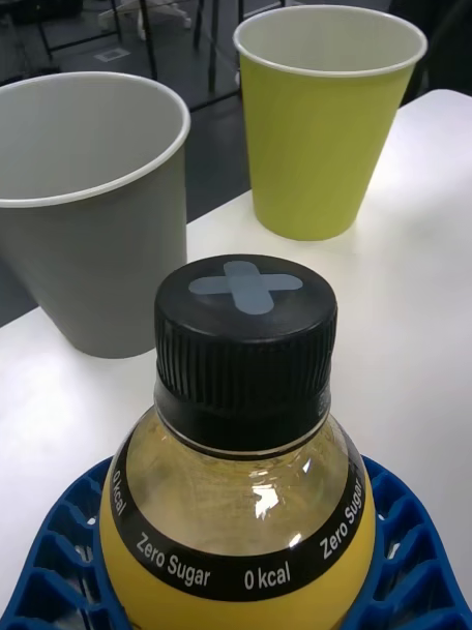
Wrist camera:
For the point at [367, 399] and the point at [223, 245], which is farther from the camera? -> The point at [223, 245].
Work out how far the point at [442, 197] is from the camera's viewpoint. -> 639 mm.
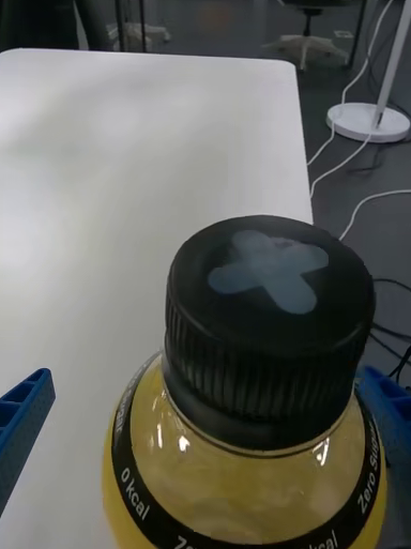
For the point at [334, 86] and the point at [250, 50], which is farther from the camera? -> The point at [250, 50].
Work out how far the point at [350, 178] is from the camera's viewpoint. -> 1941 mm.
